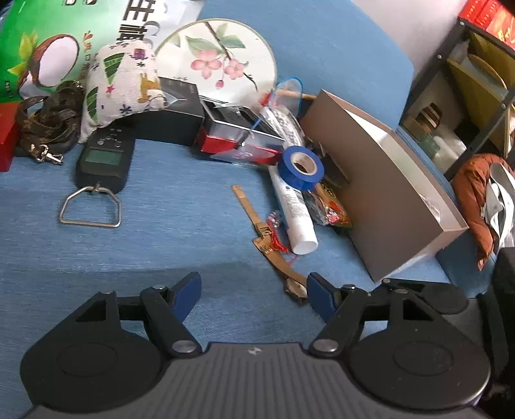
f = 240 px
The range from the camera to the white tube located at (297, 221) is 24 cm.
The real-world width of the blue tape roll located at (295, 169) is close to 6 cm.
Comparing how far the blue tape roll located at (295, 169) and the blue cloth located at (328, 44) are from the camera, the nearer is the blue tape roll.
